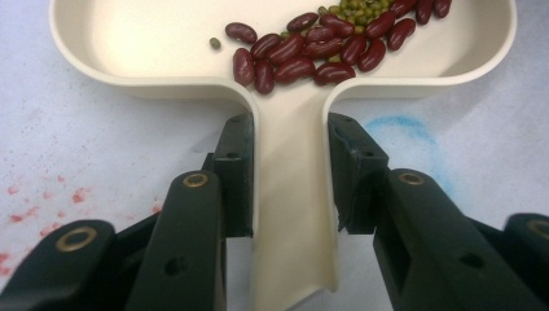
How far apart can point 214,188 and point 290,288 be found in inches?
2.12

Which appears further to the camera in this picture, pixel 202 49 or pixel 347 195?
pixel 202 49

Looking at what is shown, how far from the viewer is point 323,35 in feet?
0.349

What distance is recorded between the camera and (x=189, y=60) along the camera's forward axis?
10.9cm

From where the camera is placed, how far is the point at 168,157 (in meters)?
0.116

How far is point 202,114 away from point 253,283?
0.226ft

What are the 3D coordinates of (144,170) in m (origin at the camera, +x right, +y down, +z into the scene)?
(-0.053, 0.006, 0.115)

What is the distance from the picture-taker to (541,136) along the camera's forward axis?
11.9 cm

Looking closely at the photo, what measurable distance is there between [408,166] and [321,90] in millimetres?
49

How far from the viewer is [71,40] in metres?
0.096

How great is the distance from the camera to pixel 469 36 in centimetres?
10.9

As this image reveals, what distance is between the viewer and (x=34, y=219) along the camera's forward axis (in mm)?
111

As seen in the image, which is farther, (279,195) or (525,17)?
(525,17)

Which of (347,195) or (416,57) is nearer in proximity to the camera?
(347,195)

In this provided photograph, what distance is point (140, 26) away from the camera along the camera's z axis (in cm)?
11.0

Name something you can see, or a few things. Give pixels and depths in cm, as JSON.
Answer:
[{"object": "narrow cream handle", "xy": [291, 195], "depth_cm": 10.1}]

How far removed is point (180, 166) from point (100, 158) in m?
0.033

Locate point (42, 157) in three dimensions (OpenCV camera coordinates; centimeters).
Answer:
(-9.6, 0.1, 11.5)
